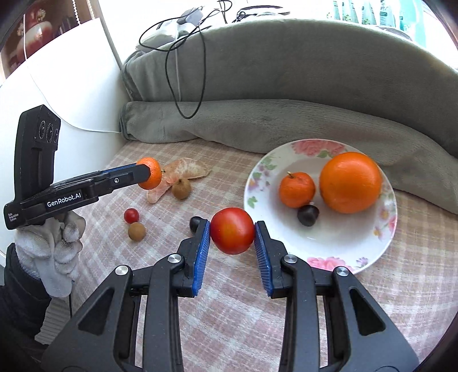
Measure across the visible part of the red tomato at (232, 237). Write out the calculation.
True size ~ 3.2 cm
Edge pixels: (230, 207), (234, 254)
Size in pixels = sqrt((234 - 230)**2 + (254 - 207)**2) = 47 px
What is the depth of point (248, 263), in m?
0.17
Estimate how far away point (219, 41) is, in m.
0.20
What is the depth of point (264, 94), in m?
0.24
